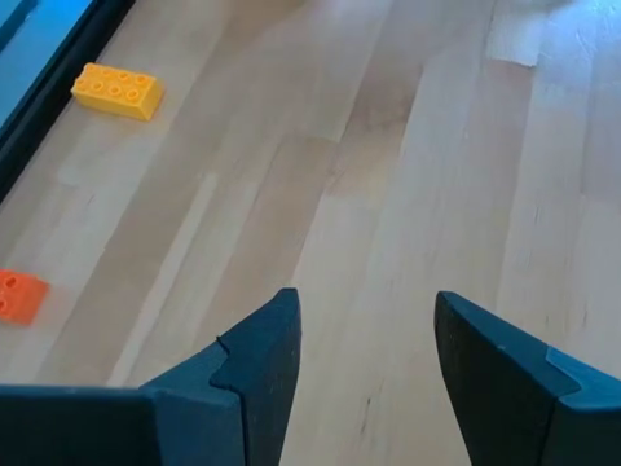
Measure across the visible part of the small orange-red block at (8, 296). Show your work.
Actual span ≈ 3.2 cm
Edges: (2, 318), (16, 271)
Apparent span = √((16 - 2)² + (318 - 271)²) = 49 px
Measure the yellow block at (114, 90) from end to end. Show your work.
Actual span ≈ 7.1 cm
Edges: (76, 82), (159, 100)
Apparent span = √((159 - 76)² + (100 - 82)²) = 85 px
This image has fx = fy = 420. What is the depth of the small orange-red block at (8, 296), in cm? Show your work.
Depth = focal length · actual span / apparent span = 420 · 3.2 / 49 = 27.4 cm
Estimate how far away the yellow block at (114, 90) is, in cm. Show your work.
Depth = focal length · actual span / apparent span = 420 · 7.1 / 85 = 35.1 cm
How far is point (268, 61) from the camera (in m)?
0.381
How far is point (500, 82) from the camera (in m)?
0.362
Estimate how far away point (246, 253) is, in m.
0.308
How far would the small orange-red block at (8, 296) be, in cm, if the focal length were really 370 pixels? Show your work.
Depth = focal length · actual span / apparent span = 370 · 3.2 / 49 = 24.2 cm
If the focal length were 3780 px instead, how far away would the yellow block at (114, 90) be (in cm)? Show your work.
Depth = focal length · actual span / apparent span = 3780 · 7.1 / 85 = 315.7 cm
